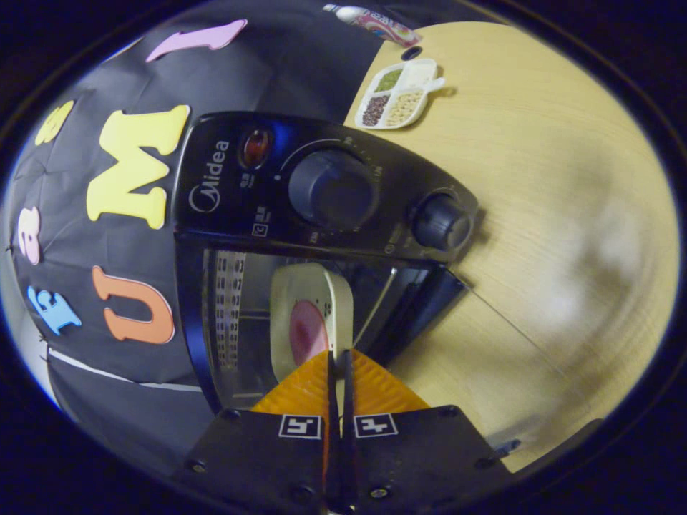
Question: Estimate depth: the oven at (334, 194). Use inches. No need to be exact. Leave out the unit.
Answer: 3

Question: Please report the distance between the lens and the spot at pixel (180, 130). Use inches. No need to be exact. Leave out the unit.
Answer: 14

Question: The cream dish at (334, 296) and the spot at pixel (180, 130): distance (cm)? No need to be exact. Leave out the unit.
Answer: 58

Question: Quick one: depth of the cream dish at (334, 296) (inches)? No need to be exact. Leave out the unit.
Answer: 5

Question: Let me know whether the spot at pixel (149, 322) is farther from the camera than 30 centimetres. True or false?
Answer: true

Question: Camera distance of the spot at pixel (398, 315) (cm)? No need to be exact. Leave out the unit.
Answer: 20

